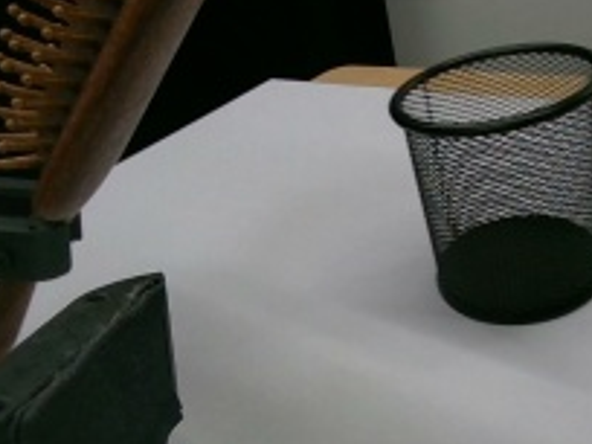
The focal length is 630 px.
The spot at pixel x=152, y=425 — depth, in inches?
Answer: ~4 in.
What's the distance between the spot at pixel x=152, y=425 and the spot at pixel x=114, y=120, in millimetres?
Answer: ~121 mm.
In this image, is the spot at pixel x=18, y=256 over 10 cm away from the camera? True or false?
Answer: True.
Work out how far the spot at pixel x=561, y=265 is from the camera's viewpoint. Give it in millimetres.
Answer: ~254 mm.
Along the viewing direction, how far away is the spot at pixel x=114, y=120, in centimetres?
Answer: ~19 cm.
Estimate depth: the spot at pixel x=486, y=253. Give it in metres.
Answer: ~0.26 m.
